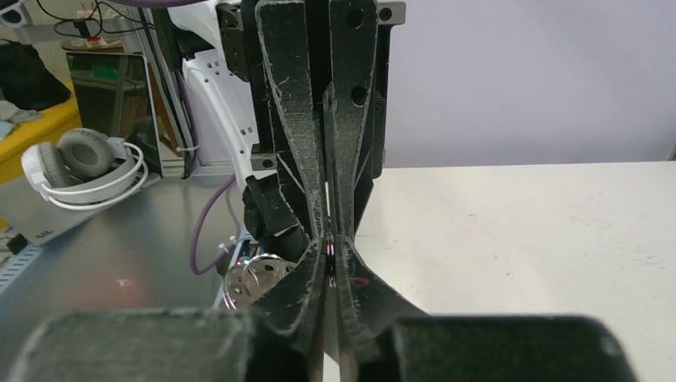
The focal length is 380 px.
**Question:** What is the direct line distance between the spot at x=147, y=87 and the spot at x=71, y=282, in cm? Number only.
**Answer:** 37.1

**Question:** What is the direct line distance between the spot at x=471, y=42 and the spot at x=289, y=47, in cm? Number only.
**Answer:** 60.9

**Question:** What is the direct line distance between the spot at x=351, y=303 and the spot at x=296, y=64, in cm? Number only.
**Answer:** 12.0

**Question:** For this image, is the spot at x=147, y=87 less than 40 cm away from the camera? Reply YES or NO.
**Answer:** NO.

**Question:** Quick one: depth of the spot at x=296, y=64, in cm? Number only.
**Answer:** 16.8

